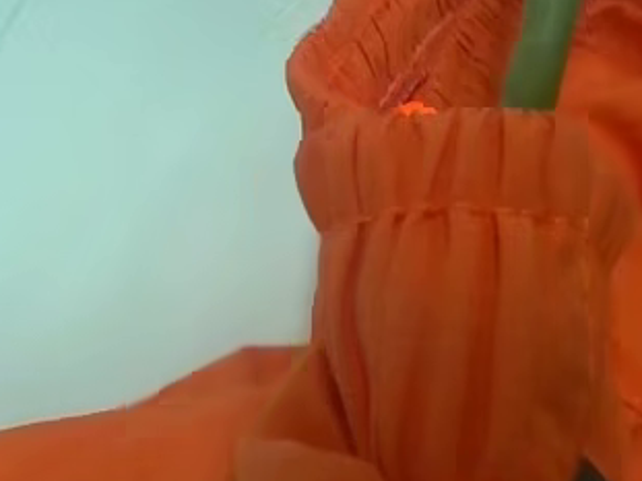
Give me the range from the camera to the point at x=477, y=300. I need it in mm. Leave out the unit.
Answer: 67
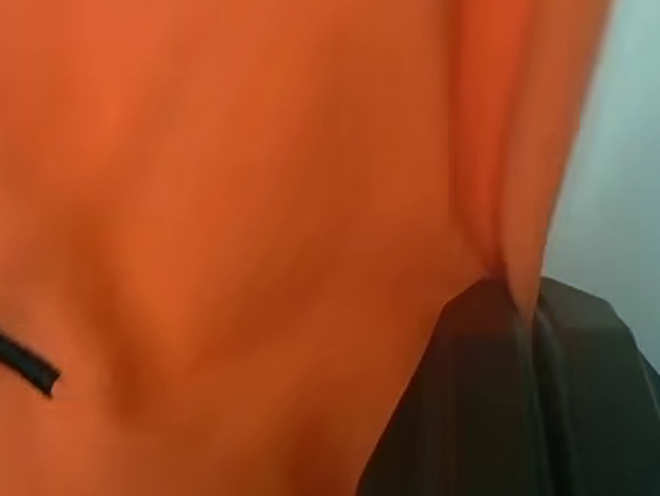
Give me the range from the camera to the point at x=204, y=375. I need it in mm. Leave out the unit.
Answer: 94
